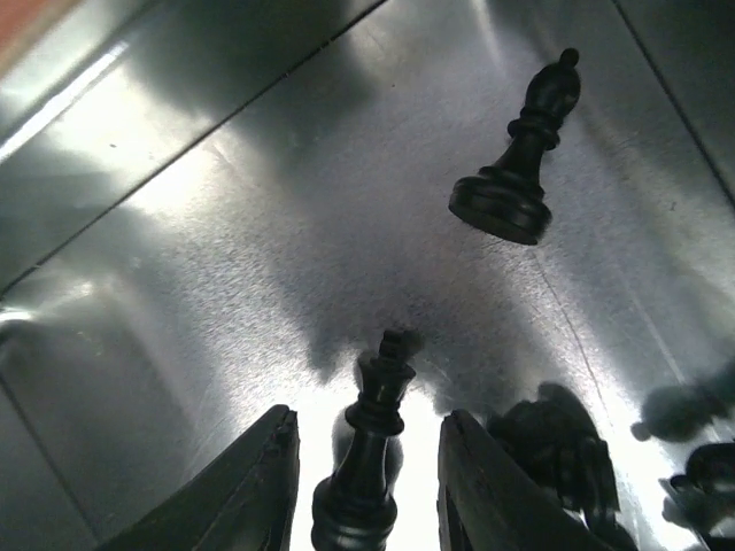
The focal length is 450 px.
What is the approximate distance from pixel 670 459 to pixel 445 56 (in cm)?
10.2

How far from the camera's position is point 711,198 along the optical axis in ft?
0.296

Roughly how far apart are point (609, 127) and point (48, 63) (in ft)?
0.452

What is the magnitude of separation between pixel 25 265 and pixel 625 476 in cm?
16.6

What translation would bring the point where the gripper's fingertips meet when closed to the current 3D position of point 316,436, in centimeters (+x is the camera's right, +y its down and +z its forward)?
(-1.5, 0.9, 2.0)

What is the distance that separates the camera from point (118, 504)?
131 mm

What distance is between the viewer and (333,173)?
0.348 feet

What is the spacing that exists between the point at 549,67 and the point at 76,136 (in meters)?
0.117

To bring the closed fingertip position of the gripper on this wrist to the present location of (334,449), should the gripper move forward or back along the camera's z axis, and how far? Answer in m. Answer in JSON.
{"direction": "forward", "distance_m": 0.019}

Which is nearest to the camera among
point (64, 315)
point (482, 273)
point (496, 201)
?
point (496, 201)

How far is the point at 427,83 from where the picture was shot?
99 millimetres

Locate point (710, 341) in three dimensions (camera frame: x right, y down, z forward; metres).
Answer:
(0.073, 0.014, 0.094)

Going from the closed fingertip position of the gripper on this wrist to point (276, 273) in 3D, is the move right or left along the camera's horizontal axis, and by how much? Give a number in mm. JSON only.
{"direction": "left", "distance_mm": 24}

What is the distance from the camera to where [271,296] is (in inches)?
4.45

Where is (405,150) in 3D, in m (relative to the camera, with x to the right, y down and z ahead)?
(0.009, -0.028, 0.102)

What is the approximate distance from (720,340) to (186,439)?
13.2 centimetres

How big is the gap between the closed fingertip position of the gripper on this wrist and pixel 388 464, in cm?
2.3

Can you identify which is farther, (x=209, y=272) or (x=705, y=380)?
(x=209, y=272)

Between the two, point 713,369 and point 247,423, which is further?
point 247,423

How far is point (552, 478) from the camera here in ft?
0.303

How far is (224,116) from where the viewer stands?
0.109 m

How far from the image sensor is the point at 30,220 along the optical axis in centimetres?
12.5

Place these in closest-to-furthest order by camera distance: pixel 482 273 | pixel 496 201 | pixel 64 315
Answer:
pixel 496 201 < pixel 482 273 < pixel 64 315

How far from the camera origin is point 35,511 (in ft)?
0.445

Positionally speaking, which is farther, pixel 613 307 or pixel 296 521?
pixel 296 521

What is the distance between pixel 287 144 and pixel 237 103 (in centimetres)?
1.6

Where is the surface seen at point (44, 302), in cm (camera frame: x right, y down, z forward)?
(-9.2, 0.8, 12.7)
